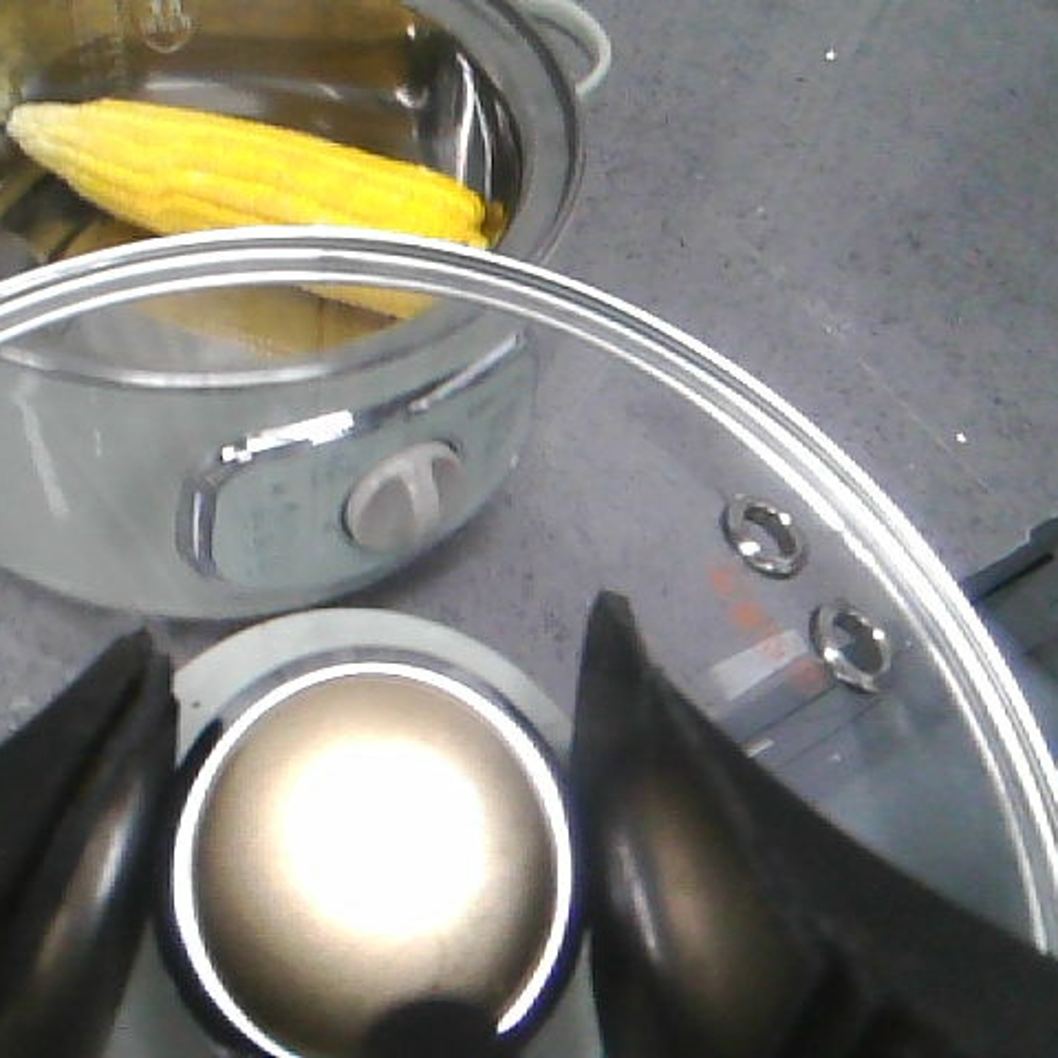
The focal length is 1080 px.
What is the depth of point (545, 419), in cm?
45.1
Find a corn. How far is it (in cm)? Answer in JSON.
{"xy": [173, 170], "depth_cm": 38.4}
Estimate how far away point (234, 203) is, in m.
0.381
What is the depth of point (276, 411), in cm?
28.0
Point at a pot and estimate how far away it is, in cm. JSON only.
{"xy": [124, 402], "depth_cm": 27.1}
